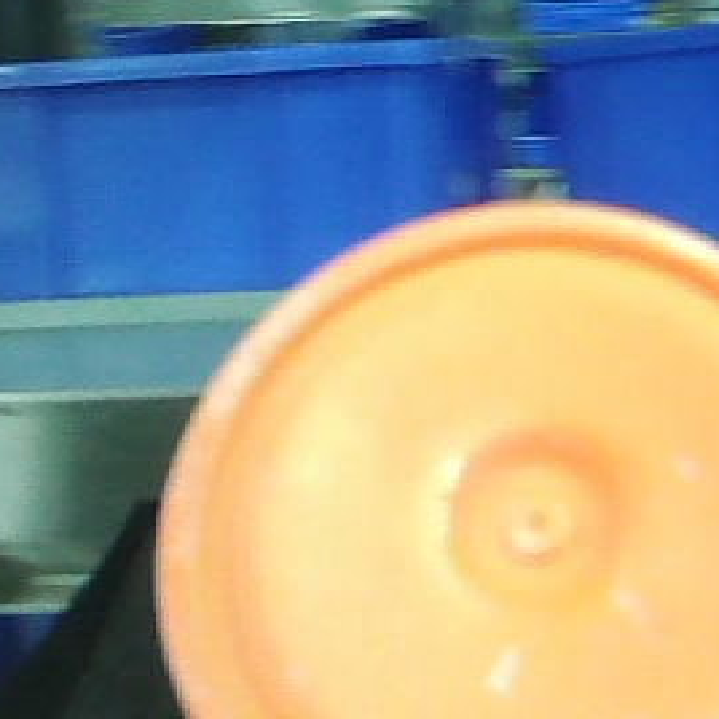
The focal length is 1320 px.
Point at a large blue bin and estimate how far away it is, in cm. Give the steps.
Position in the image: (226, 167)
Endpoints: (178, 54), (194, 292)
Size in the image = sqrt((194 - 178)^2 + (292 - 54)^2) = 239 px
Physical size ≈ 14.8 cm
Depth = focal length * physical size / size in the image = 1320 * 14.8 / 239 = 81.7 cm
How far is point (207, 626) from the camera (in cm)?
8.6
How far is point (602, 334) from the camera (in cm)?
9.9
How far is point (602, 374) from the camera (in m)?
0.098
